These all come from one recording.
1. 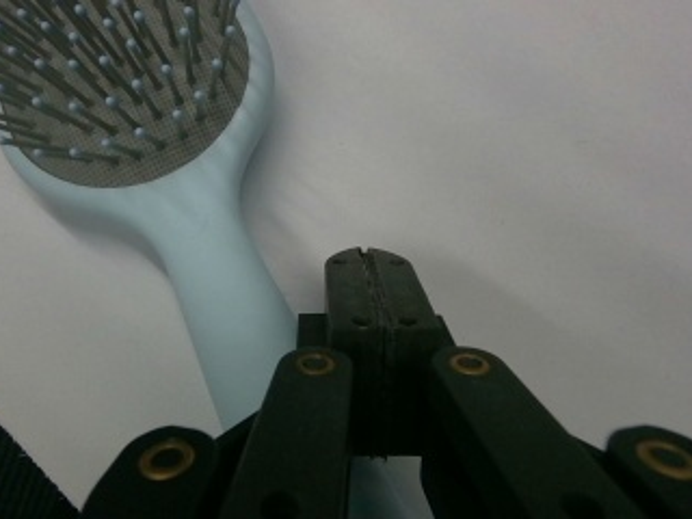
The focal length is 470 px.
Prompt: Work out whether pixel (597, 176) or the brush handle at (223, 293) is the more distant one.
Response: Pixel (597, 176) is further away.

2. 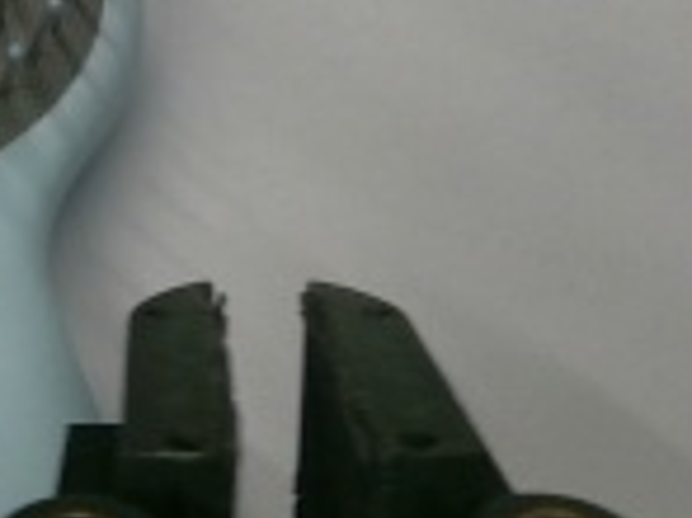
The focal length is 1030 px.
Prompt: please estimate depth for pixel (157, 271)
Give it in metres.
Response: Depth: 0.158 meters.

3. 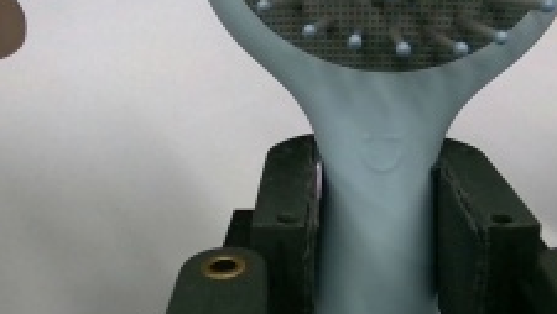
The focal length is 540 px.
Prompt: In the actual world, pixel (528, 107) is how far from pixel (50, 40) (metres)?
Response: I'd say 0.313 meters.

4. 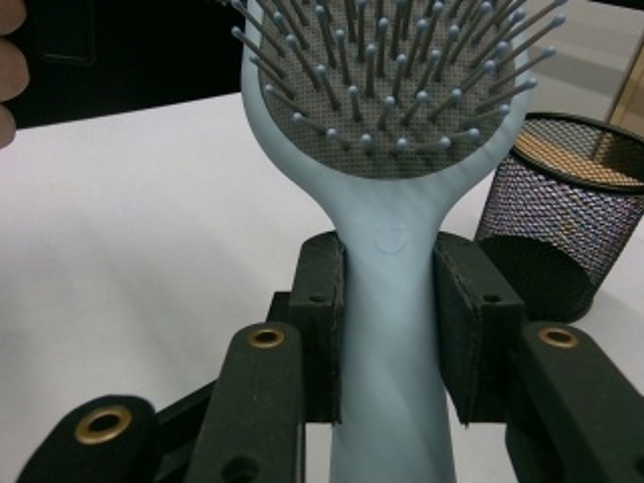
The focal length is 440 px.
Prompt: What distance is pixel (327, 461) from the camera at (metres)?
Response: Roughly 0.188 meters.

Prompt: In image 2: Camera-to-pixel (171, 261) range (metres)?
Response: 0.159 meters.

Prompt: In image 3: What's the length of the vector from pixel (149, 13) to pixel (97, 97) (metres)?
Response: Roughly 0.114 meters.

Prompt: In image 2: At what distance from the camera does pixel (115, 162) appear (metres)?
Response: 0.163 meters.

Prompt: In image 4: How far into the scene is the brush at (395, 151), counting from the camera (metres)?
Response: It's about 0.093 meters away.

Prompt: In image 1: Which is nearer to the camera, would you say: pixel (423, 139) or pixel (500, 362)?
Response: Pixel (500, 362) sits closer.

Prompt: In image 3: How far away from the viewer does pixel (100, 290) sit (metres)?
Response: About 0.214 meters from the camera.

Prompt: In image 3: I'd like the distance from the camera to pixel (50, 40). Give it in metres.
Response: It's roughly 0.369 meters from the lens.

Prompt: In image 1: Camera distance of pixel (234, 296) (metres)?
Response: Roughly 0.094 meters.

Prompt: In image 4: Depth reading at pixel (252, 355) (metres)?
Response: Roughly 0.065 meters.

